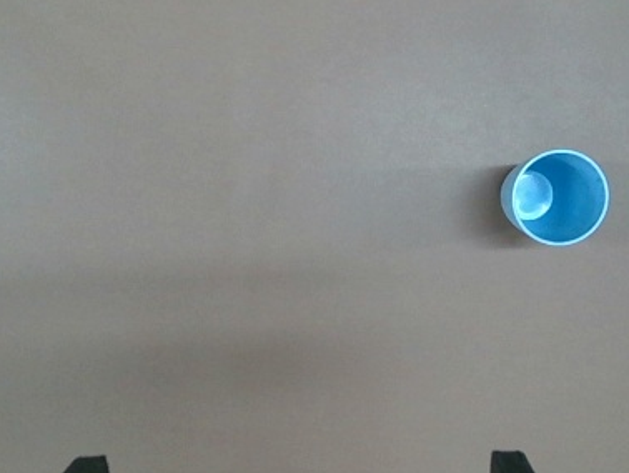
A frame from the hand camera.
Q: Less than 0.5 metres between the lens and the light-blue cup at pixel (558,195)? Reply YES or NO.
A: NO.
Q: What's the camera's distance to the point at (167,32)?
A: About 0.641 metres.
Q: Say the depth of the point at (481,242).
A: About 0.632 metres.
